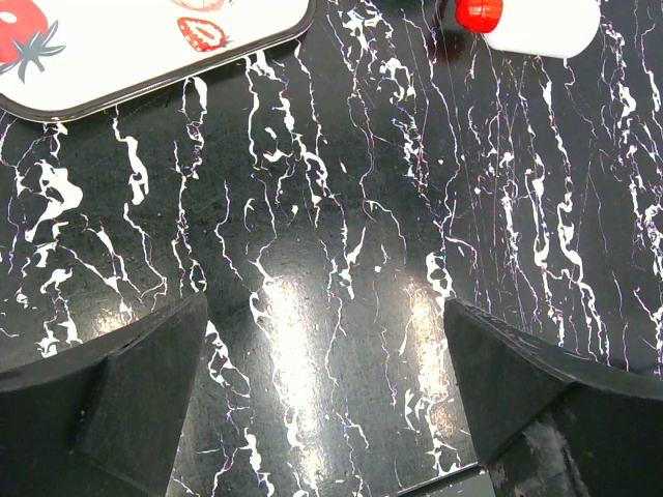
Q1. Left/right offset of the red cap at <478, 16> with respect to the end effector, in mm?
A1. Right: 137 mm.

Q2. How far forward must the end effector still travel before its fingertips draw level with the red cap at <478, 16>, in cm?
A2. 33.4 cm.

